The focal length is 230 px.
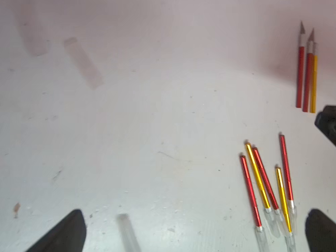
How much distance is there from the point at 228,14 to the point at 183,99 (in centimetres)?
12.4

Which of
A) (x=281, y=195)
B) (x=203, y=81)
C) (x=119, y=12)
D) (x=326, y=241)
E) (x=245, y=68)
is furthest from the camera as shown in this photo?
(x=281, y=195)

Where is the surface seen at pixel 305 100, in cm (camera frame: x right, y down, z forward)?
(23.0, -4.0, 34.9)

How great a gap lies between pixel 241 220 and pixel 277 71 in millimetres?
205

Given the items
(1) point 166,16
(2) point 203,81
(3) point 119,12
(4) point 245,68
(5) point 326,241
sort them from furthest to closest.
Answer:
(4) point 245,68 > (2) point 203,81 > (1) point 166,16 > (3) point 119,12 > (5) point 326,241

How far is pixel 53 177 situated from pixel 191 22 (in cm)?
19.8

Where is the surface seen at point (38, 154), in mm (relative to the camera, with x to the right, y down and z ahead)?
(-102, 20, 201)

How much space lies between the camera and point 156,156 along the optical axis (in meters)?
0.245

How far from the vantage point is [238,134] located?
0.294m

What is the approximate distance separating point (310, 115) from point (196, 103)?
0.762 feet

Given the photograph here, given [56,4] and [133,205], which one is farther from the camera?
[133,205]

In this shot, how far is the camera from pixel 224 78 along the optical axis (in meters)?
0.277

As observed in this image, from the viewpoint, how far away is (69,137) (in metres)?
0.209

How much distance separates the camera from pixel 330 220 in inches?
3.24

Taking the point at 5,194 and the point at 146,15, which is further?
the point at 146,15

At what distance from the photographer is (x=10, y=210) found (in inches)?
7.76

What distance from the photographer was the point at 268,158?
1.054 ft

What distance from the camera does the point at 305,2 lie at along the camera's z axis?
0.340 m

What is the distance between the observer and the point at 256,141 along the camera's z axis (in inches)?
12.16

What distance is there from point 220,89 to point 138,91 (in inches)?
4.14

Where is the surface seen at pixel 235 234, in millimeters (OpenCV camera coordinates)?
(90, 129, 303)

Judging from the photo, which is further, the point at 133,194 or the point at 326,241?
the point at 133,194

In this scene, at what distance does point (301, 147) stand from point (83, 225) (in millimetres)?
358
